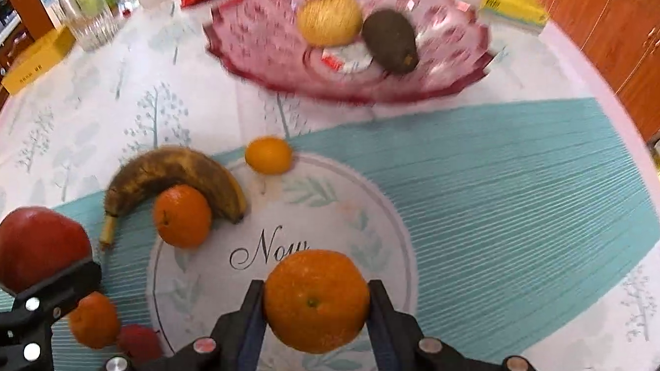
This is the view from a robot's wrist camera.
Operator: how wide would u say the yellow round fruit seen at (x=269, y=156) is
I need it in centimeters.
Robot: 3.7
